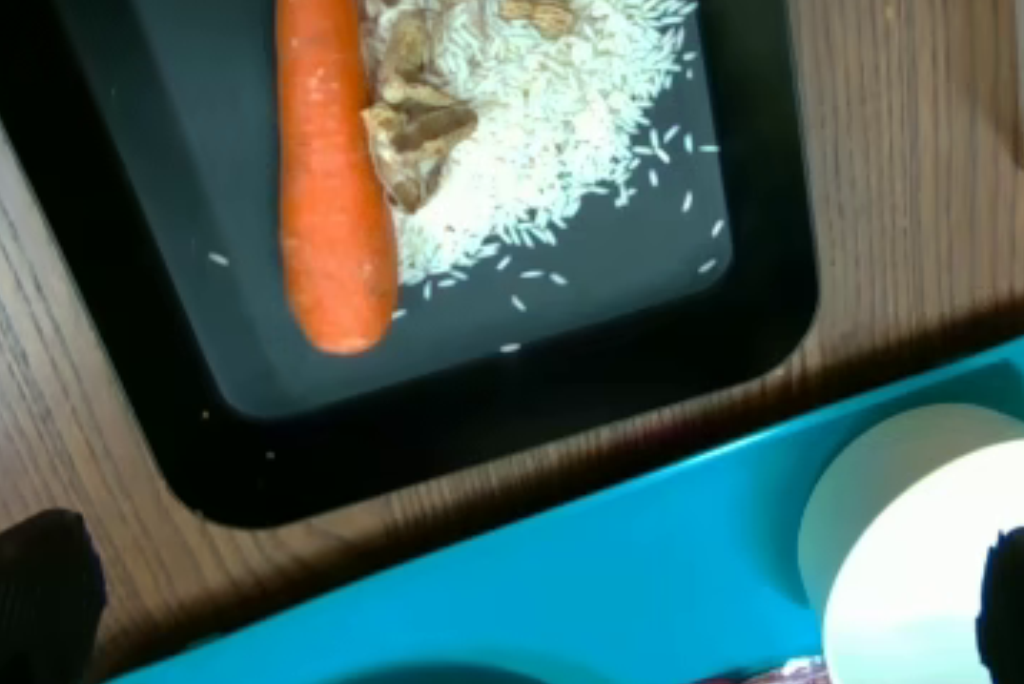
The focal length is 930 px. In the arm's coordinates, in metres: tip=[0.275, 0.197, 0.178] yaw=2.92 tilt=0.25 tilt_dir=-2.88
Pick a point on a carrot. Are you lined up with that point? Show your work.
Carrot: at (333, 204)
Where the gripper would land: (408, 161)
Offset right in the picture ~ -0.019 m
Offset up in the picture ~ -0.010 m
Picture right, in the arm's axes = (cos(yaw), sin(yaw)) = (cos(2.92), sin(2.92)) = (-0.976, 0.220)
Picture up, in the arm's axes = (-sin(yaw), cos(yaw)) = (-0.220, -0.976)
Move = offset right * picture right + offset up * picture up = -0.019 * (-0.976, 0.220) + (-0.010) * (-0.220, -0.976) = (0.021, 0.006) m
Goal = tip + move = (0.275, 0.197) + (0.021, 0.006) = (0.296, 0.203) m
Distance to move = sqrt(0.021**2 + 0.006**2) = 0.022 m
Lined up (within 0.02 m)? 0.022 >= 0.02, so no
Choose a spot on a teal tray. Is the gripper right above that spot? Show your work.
Teal tray: at (619, 599)
Where the gripper would land: (408, 161)
Offset right in the picture ~ 0.072 m
Offset up in the picture ~ -0.178 m
Picture right, in the arm's axes = (cos(yaw), sin(yaw)) = (cos(2.92), sin(2.92)) = (-0.976, 0.220)
Picture up, in the arm's axes = (-sin(yaw), cos(yaw)) = (-0.220, -0.976)
Move = offset right * picture right + offset up * picture up = 0.072 * (-0.976, 0.220) + (-0.178) * (-0.220, -0.976) = (-0.031, 0.190) m
Goal = tip + move = (0.275, 0.197) + (-0.031, 0.190) = (0.244, 0.387) m
Distance to move = sqrt((-0.031)**2 + 0.190**2) = 0.193 m
Lined up (within 0.02 m)? 0.193 >= 0.02, so no
